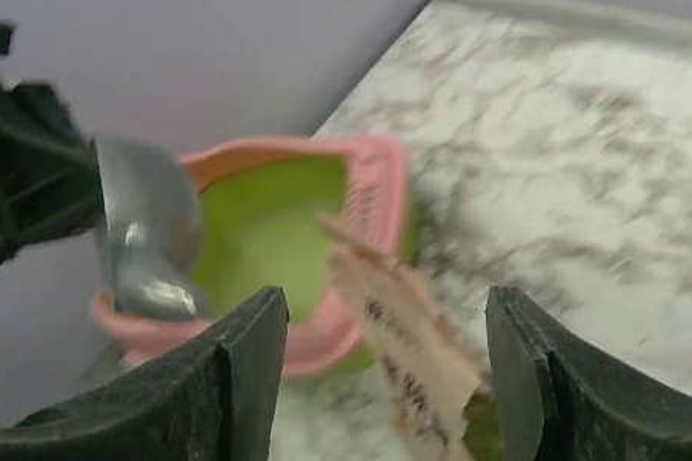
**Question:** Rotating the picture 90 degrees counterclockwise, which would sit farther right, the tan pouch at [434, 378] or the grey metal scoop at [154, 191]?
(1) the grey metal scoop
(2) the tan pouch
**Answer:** (2)

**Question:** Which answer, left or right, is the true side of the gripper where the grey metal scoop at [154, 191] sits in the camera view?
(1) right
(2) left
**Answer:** (2)

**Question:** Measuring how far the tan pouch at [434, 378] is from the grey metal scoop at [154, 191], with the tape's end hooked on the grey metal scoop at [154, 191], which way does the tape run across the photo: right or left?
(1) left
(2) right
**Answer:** (2)

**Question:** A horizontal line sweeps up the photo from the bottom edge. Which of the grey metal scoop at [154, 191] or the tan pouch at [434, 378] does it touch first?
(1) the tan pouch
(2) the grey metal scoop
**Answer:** (1)

